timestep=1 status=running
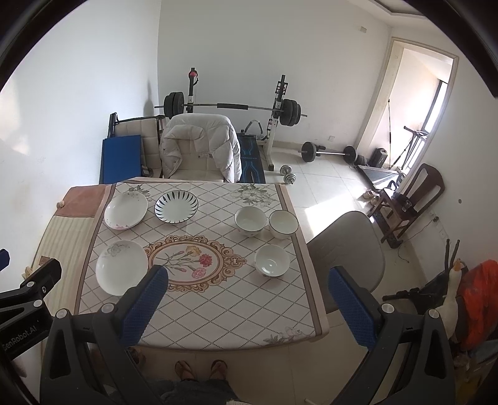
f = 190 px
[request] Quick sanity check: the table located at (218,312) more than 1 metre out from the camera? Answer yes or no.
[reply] No
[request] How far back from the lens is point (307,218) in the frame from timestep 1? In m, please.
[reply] 1.809 metres, roughly.
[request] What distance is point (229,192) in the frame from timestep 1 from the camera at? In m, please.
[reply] Its depth is about 0.852 metres.
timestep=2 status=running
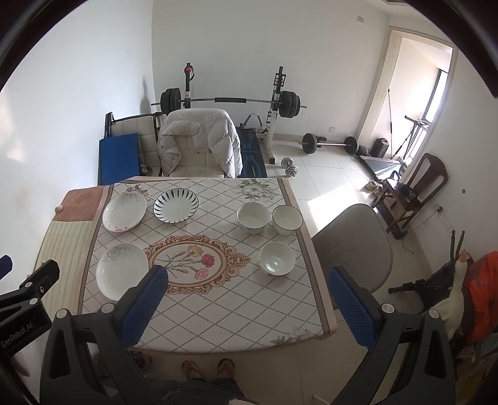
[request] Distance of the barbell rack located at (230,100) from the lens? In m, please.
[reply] The barbell rack located at (230,100) sits about 1.807 metres away.
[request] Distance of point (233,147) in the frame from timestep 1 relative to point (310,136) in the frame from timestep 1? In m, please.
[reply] Estimated: 1.794 metres.
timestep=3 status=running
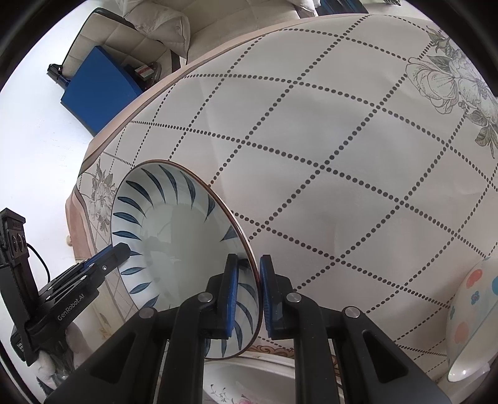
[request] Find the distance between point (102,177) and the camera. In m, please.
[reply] It's 0.265 metres away.
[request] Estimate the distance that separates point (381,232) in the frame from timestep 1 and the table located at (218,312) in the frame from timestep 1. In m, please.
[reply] Best guess: 2.162 metres.
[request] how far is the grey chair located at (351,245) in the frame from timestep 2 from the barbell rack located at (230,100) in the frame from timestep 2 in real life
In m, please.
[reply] They're about 1.832 metres apart.
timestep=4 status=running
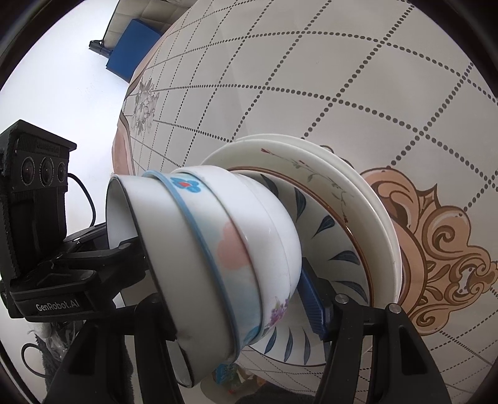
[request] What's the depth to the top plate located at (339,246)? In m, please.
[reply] Roughly 0.099 metres from the viewpoint.
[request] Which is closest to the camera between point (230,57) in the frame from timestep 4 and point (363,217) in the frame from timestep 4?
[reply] Point (363,217) in the frame from timestep 4.
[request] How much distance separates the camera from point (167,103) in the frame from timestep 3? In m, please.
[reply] Roughly 0.172 metres.
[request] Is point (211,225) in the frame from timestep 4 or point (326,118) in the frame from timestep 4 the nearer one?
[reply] Point (211,225) in the frame from timestep 4, by the look of it.
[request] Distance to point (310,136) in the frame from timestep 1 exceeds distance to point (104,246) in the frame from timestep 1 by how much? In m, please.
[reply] 2.013 metres more distance.
